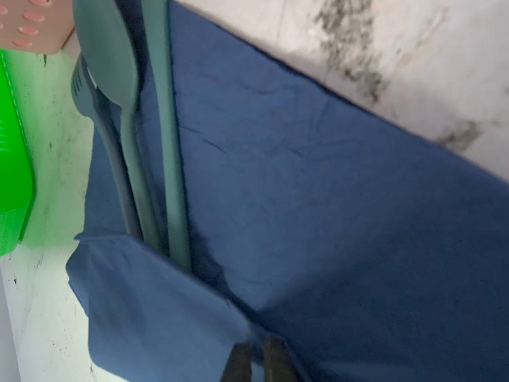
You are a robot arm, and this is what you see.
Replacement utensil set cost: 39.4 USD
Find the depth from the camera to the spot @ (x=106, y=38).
12.2 cm

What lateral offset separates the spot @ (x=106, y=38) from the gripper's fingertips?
6.1 cm to the left

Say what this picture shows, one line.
A close view of teal utensils sitting in the pocket of a navy cloth on a scuffed white surface.

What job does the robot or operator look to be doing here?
It looks like utensils are being put into or taken out of a blue fabric pouch.

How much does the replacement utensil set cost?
39.4 USD

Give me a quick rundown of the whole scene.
A dark blue cloth lies on a worn white surface, with teal utensils including a spoon and a fork tucked into its folded pocket. Part of a bright green plastic item and a pink item with holes show at the left side. Dark gripper tips are visible at the bottom edge.

